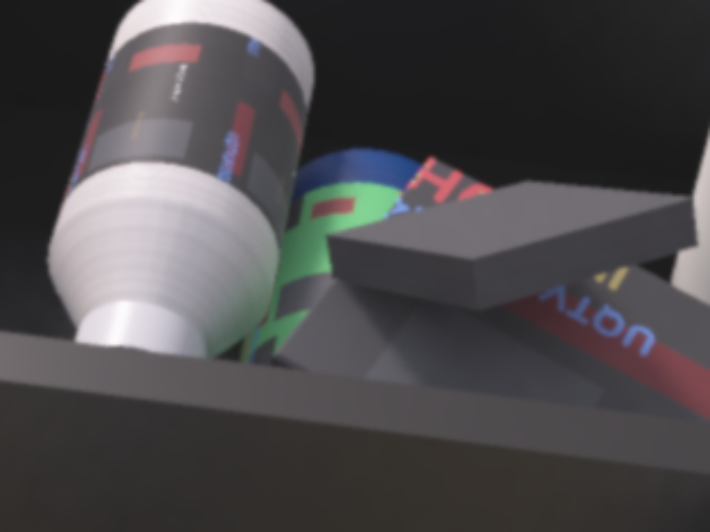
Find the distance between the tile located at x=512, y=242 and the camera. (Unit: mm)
335 mm
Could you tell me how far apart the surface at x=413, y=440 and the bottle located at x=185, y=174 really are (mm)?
133 mm
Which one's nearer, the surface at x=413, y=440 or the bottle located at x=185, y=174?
the surface at x=413, y=440
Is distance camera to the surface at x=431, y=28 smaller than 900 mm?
yes
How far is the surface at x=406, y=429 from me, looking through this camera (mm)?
287 mm
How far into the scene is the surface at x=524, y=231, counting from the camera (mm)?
344 mm
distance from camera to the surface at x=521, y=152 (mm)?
550 mm
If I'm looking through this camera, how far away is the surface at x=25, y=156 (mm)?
534 mm
